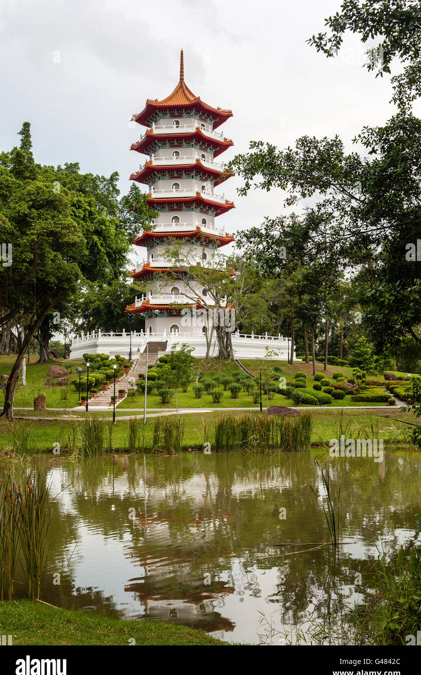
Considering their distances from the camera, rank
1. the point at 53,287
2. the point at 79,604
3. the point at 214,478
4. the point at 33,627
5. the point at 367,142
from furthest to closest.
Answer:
the point at 53,287
the point at 214,478
the point at 367,142
the point at 79,604
the point at 33,627

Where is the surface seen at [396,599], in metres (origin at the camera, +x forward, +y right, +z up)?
(4.89, 1.75, -2.47)

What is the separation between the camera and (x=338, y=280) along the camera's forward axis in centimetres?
813

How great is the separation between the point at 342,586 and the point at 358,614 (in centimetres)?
83

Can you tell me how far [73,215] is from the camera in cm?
2003

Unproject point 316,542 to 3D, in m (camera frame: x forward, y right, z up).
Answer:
(7.75, 1.58, -3.05)

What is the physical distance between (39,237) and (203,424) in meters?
9.29

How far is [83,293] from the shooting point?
40.3m

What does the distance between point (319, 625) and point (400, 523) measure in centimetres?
406

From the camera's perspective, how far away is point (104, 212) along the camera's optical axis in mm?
23070

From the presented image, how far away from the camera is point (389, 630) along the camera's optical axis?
15.0 feet

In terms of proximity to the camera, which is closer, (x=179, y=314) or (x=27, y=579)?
(x=27, y=579)

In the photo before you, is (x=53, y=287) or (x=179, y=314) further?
(x=179, y=314)

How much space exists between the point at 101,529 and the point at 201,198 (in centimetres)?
3516

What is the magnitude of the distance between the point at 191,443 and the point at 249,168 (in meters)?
11.8

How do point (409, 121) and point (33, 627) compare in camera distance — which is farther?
point (409, 121)

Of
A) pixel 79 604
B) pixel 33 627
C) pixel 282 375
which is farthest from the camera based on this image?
pixel 282 375

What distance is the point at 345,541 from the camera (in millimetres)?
7802

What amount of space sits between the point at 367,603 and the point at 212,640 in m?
1.72

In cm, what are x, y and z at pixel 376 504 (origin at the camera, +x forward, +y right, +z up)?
(1012, 321, -323)

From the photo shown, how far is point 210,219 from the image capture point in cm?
4333

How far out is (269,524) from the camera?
8667mm
